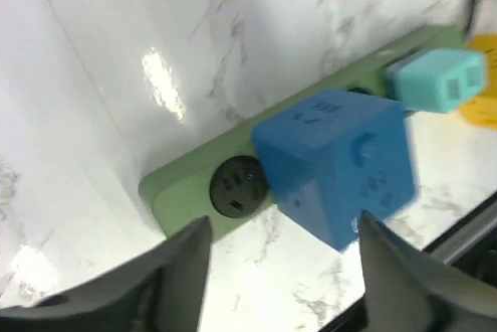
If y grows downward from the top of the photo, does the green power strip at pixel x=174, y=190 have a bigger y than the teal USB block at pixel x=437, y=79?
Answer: yes
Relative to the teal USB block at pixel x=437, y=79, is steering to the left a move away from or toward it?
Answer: away from
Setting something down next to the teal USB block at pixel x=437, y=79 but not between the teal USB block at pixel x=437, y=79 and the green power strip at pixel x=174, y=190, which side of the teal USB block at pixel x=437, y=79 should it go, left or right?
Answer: right
